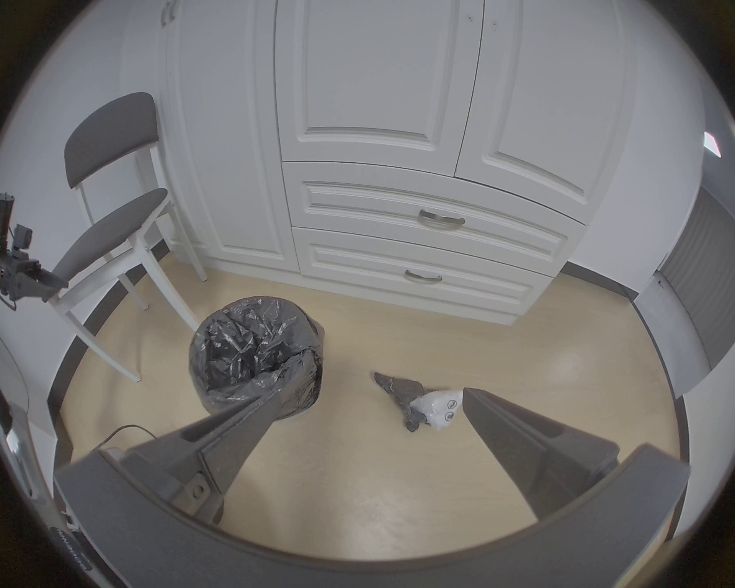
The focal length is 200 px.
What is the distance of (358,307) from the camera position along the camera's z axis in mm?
692

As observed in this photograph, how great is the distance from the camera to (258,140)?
366 millimetres

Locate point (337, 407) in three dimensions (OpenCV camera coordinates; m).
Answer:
(-0.078, 0.287, 0.461)

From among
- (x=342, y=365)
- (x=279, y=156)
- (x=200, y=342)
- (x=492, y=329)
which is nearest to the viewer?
(x=200, y=342)

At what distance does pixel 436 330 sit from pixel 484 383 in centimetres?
23.0

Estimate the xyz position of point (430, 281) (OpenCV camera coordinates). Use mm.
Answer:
(184, -39, 565)

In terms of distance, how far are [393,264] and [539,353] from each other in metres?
0.647

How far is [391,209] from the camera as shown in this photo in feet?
1.474

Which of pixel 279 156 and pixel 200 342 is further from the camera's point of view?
pixel 279 156

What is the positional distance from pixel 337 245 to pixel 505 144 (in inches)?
18.97

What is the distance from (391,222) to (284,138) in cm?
32.9

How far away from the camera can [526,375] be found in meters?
0.525

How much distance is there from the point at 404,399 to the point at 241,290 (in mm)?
707

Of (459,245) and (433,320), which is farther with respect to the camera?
(433,320)

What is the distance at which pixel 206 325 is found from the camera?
1.045 feet

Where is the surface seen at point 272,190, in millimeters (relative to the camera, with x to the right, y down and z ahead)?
(-256, -279, 463)

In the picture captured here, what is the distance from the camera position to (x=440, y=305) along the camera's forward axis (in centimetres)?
65.6

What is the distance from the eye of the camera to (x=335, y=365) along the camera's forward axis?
541 mm

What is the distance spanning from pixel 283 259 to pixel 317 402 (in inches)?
18.15

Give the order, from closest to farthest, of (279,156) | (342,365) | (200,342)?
(200,342) < (279,156) < (342,365)

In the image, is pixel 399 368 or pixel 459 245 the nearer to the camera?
pixel 459 245

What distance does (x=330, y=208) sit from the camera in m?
0.481

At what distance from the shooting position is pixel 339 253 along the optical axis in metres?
0.579
